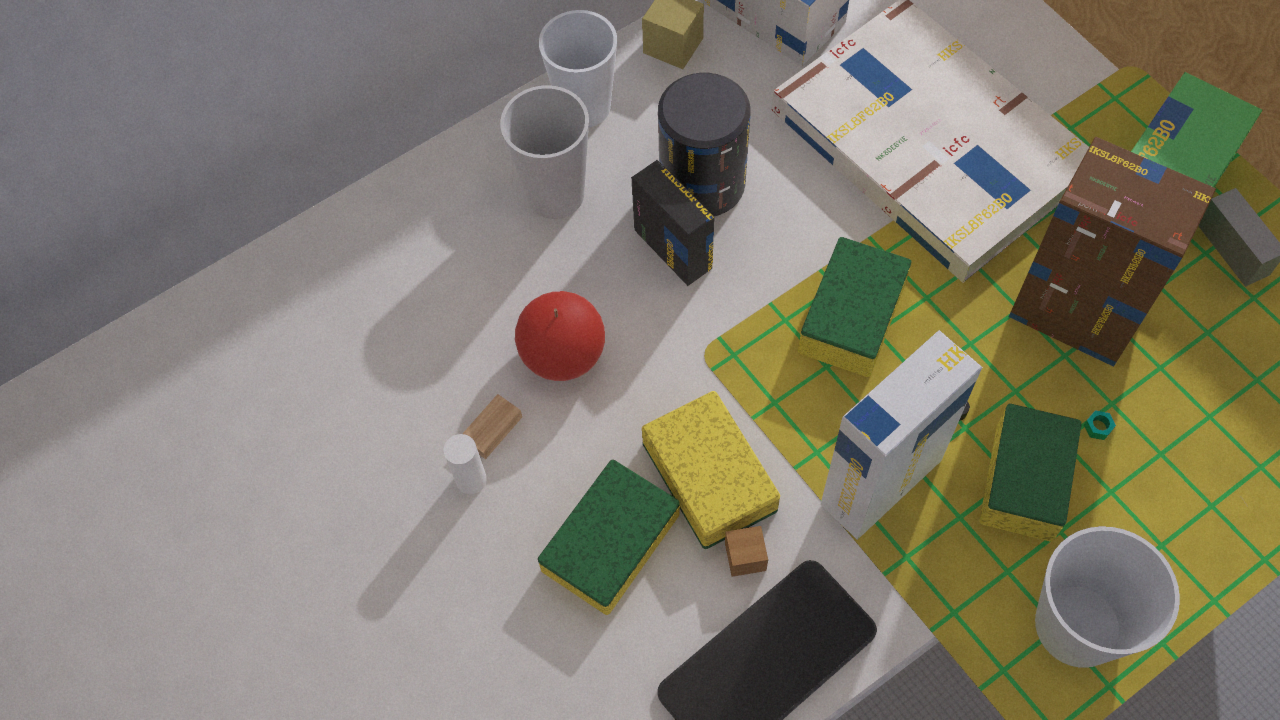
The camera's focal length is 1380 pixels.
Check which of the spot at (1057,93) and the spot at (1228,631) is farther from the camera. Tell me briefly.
The spot at (1228,631) is further.
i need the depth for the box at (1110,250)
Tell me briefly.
Depth: 98.6 centimetres.
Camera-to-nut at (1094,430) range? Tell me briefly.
106.9 centimetres.
